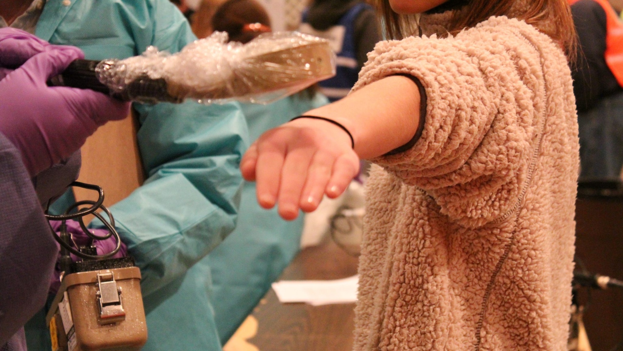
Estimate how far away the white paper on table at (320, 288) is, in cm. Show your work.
Edges: (276, 295), (357, 288)
Actual size ≈ 14.7 cm
Size in the image = √((357 - 276)² + (295 - 288)²) = 81 px
Focal length ≈ 1510 px
Depth = focal length · actual size / size in the image = 1510 · 14.7 / 81 = 274.0 cm
